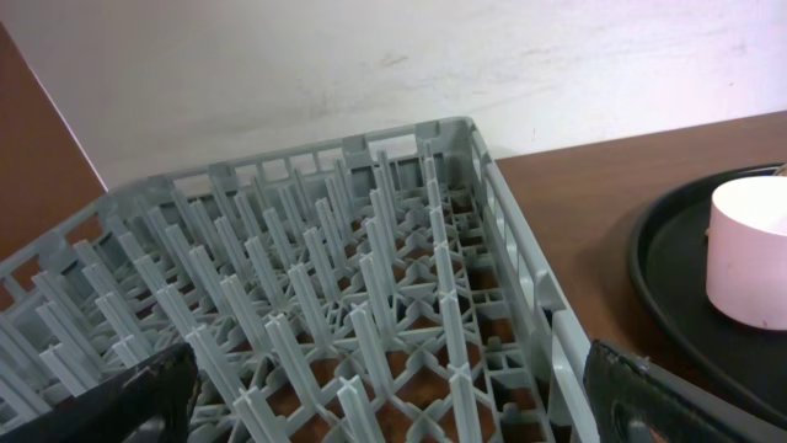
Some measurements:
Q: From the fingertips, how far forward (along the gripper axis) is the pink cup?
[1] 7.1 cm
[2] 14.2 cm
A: 2
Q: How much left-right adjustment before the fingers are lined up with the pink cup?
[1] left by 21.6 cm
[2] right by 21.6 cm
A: 2
